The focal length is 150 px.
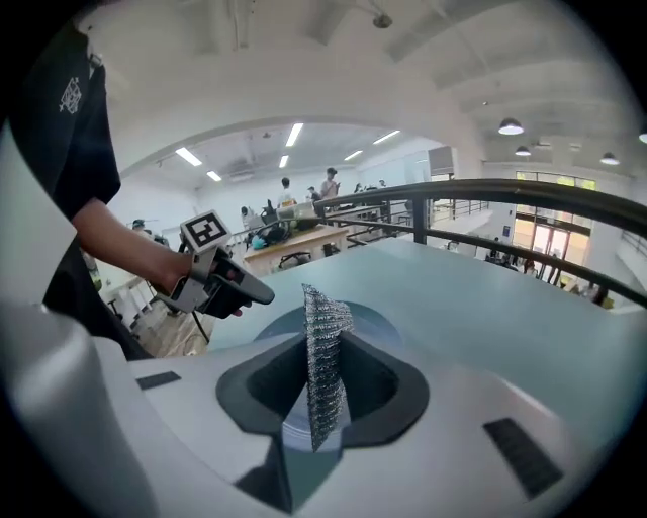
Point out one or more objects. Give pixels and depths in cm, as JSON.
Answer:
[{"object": "scrubber", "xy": [324, 349], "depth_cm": 8.8}, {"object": "plate", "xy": [376, 321], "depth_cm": 25.2}]

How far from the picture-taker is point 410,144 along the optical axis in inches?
165.04

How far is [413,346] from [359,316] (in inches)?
4.42

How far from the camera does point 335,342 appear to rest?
94mm

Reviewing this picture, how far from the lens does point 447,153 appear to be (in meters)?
3.433

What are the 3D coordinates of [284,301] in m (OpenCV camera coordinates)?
(-0.113, 0.127, 0.413)

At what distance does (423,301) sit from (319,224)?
1.517 m

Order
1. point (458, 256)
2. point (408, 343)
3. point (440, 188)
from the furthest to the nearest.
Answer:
point (440, 188)
point (458, 256)
point (408, 343)

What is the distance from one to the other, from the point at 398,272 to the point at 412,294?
118mm

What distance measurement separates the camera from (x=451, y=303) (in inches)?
10.87

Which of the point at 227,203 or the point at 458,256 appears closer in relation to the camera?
the point at 458,256

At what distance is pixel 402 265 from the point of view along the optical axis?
482 mm

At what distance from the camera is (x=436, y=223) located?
3390 mm

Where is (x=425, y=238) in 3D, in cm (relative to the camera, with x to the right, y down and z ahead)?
(52.5, -9.9, 71.0)

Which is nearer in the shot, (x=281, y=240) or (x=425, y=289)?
(x=425, y=289)

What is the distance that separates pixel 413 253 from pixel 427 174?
5633 mm

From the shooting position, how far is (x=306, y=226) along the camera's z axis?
5.163ft

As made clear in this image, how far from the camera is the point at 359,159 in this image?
5696mm
